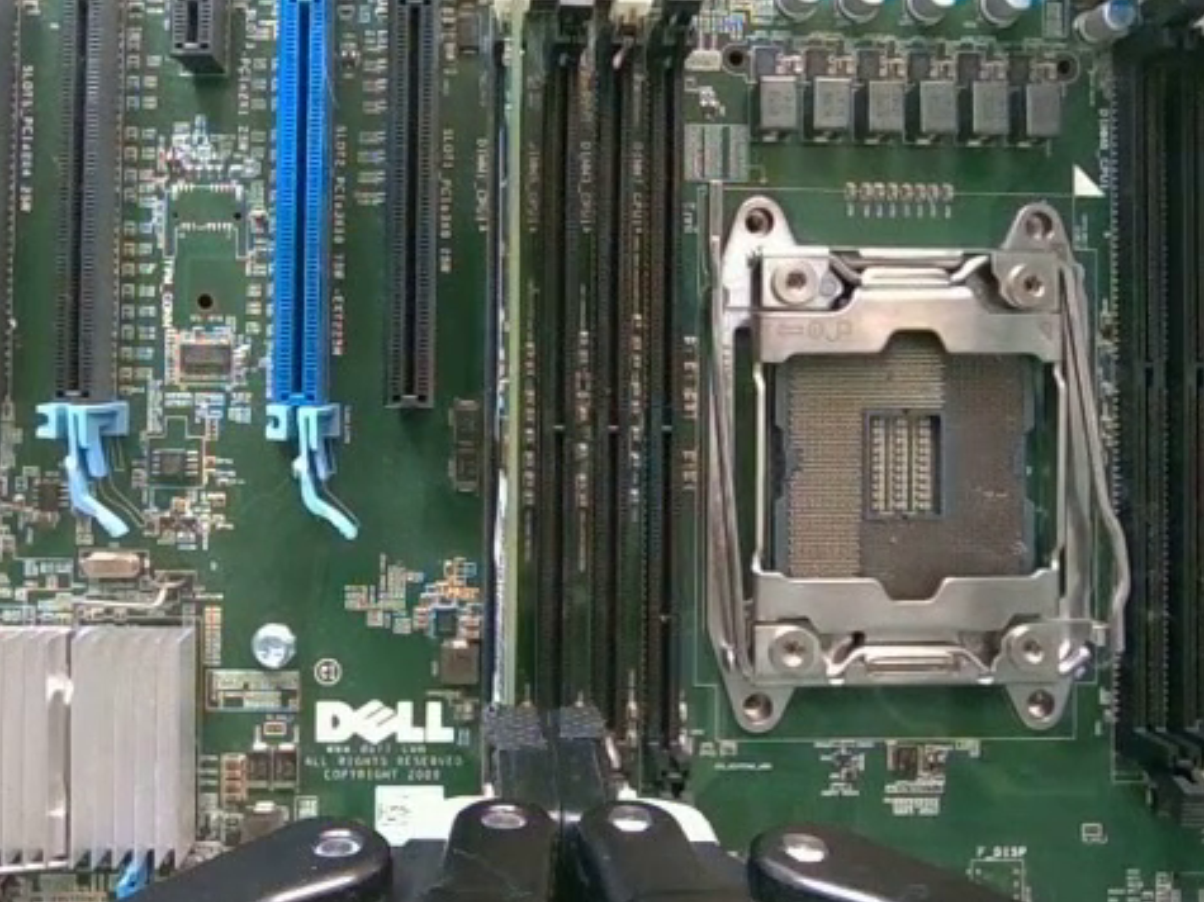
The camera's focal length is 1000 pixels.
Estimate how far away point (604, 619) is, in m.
0.193
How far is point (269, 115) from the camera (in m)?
0.197
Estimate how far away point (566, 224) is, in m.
0.196
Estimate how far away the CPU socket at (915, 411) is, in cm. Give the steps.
True size: about 8.5 cm
Opposite edges: (914, 250), (917, 686)
Size in pixels = sqrt((917 - 914)^2 + (686 - 250)^2) = 436 px
Distance = focal length * true size / size in pixels = 1000 * 8.5 / 436 = 19.5 cm
